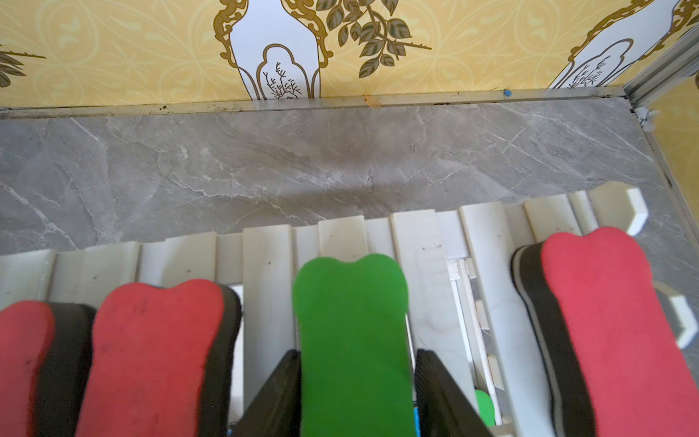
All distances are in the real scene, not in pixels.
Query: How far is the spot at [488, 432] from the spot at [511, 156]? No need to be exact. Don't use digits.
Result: Forty-eight centimetres
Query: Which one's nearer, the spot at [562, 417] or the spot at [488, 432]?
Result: The spot at [488, 432]
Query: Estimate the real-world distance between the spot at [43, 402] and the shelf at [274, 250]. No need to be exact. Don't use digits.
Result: Seven centimetres
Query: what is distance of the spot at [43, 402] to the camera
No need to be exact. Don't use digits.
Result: Eight centimetres
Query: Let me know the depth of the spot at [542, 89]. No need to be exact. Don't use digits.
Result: Fifty-one centimetres
